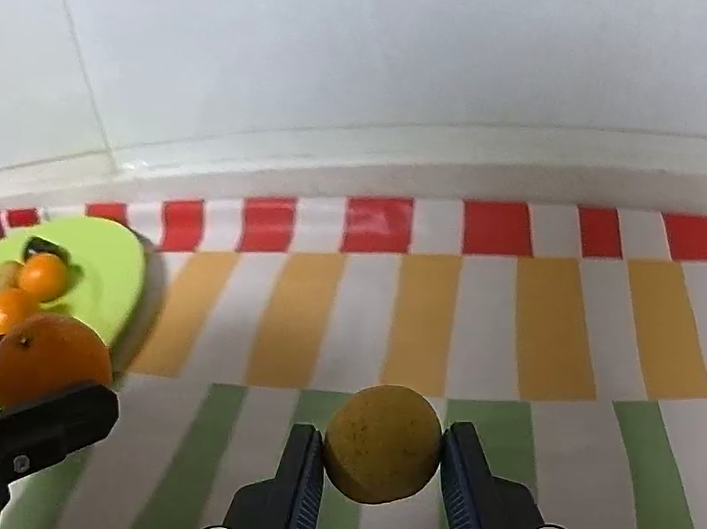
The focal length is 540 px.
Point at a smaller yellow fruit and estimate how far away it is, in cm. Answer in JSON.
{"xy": [382, 456], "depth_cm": 11.0}
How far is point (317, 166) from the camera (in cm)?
34.0
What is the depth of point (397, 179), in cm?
33.9
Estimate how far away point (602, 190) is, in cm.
32.3
